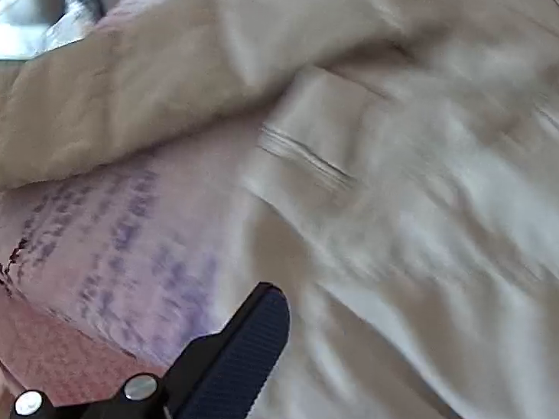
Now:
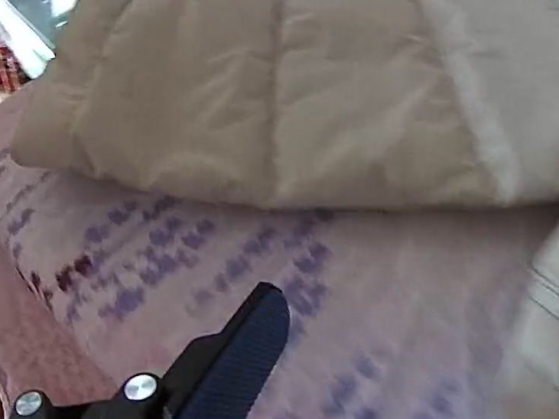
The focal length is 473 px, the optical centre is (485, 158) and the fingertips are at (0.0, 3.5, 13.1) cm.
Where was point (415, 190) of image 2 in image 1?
[191, 109]
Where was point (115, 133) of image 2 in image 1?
[21, 154]
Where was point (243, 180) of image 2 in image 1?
[94, 147]
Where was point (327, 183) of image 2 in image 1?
[139, 128]
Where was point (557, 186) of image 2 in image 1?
[288, 66]
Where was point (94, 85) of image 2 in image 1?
[4, 134]
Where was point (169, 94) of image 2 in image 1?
[48, 118]
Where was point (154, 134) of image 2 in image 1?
[44, 144]
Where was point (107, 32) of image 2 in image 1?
[6, 99]
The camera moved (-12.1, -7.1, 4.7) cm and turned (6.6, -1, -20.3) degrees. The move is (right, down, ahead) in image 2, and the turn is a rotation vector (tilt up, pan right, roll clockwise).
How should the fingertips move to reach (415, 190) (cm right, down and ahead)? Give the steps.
In image 1: (191, 109)
Lens distortion: too large to triangulate
Estimated depth: about 19.6 cm
Right of the camera = (x - centre x) * depth / focal length = (415 - 485) * 19.6 / 473 = -2.9 cm
Down from the camera = (y - centre y) * depth / focal length = (190 - 158) * 19.6 / 473 = 1.3 cm
Offset = (right, down, depth) - fingertips = (-2.9, 1.3, 19.6) - (0.0, 3.5, 13.1) = (-2.9, -2.2, 6.5) cm
If I closed now, would that point be between the fingertips? no
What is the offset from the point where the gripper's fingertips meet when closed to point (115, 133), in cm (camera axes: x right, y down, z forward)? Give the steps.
In image 1: (21, 154)
Lens distortion: too large to triangulate
Estimated depth: about 14.7 cm
Right of the camera: about -14.9 cm
Down from the camera: about -1.0 cm
Offset = (right, down, depth) - fingertips = (-14.9, -1.0, 14.7) - (0.0, 3.5, 13.1) = (-14.9, -4.5, 1.6) cm
If I closed now, would that point be between the fingertips? no
